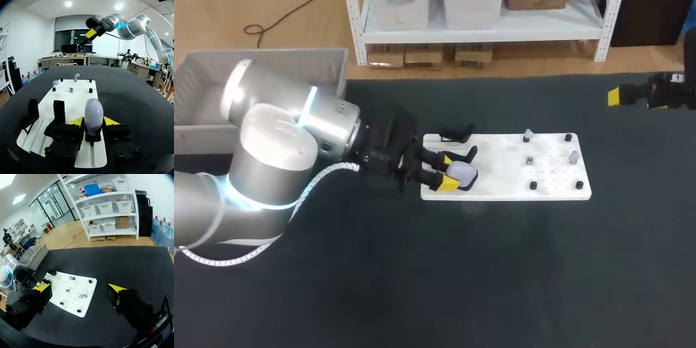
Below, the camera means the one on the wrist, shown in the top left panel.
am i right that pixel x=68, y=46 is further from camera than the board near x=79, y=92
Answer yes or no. Yes
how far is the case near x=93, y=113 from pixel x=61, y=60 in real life Approx. 9.6 ft
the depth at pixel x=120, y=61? Approx. 7.5 ft
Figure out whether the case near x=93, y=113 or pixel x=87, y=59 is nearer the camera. The case near x=93, y=113
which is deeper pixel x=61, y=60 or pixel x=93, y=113 Pixel x=61, y=60
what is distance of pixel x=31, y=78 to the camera Approx. 4.6 ft
